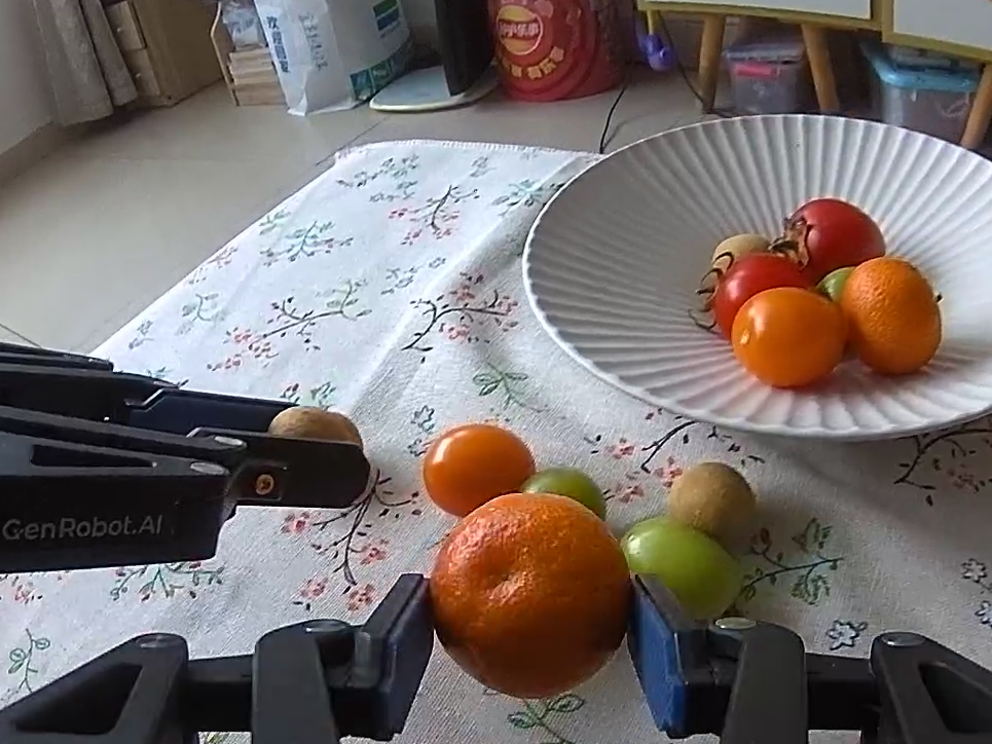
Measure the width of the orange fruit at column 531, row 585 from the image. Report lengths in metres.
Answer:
0.03 m
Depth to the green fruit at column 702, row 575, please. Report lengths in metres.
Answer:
0.19 m
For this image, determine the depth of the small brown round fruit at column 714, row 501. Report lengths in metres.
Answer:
0.21 m
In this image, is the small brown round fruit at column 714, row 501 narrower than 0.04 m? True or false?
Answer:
True
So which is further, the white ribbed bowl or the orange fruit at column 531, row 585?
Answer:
The white ribbed bowl
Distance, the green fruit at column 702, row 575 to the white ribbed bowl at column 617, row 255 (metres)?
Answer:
0.14 m
